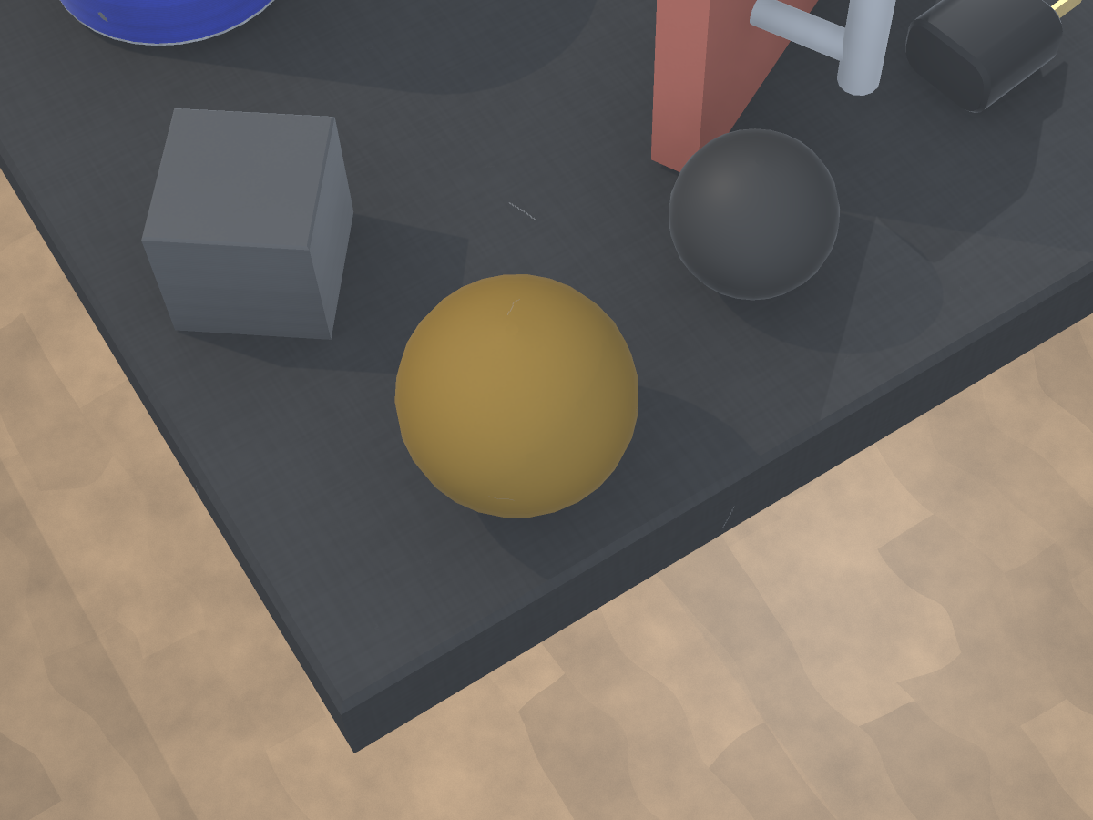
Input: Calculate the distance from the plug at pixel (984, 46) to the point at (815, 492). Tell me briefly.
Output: They're about 98.1 centimeters apart.
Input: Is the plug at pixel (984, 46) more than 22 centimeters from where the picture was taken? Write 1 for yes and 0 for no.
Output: 1
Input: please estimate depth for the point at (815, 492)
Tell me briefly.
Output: About 144.3 centimeters.
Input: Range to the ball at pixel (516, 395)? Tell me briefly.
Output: Close to 39.1 centimeters.
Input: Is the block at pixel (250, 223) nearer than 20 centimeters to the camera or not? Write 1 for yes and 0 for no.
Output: 0
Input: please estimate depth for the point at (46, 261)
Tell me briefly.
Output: Roughly 157.8 centimeters.
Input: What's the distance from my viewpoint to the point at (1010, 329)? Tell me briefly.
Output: The depth is 46.8 centimeters.
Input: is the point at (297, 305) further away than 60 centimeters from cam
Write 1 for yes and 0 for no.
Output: 0
